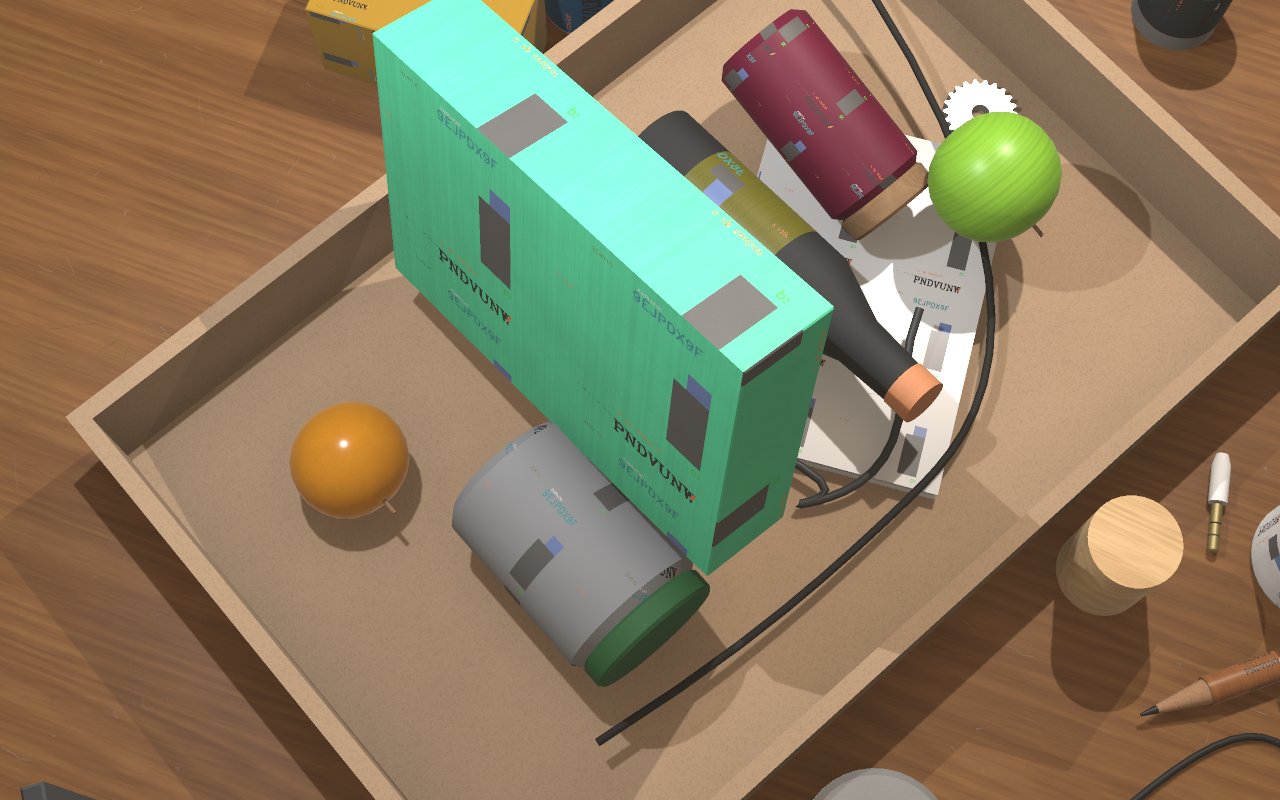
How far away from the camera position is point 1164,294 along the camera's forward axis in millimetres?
1073

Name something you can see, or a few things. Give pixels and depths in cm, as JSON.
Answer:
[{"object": "box", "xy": [597, 277], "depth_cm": 82.4}, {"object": "jar", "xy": [577, 554], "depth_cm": 92.7}]

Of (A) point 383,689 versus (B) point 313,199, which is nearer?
(A) point 383,689

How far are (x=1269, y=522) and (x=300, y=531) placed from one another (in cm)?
56.0

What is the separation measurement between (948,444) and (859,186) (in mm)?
161

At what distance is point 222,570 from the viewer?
1.01m

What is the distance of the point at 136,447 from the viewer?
1035mm

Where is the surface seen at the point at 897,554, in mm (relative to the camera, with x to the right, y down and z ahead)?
(150, 90, 1019)

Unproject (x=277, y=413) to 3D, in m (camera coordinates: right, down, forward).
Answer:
(-0.217, 0.008, 1.044)

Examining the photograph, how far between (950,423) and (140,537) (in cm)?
48.1

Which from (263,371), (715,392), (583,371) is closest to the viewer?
(715,392)

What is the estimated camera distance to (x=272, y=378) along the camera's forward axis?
41.37 inches

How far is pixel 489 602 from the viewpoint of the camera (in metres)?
1.01

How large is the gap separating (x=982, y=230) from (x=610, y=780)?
376 millimetres

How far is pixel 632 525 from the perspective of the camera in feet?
3.08

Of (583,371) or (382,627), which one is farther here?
(382,627)

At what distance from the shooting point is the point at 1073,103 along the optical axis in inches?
42.79

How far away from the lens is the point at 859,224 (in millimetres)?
1030
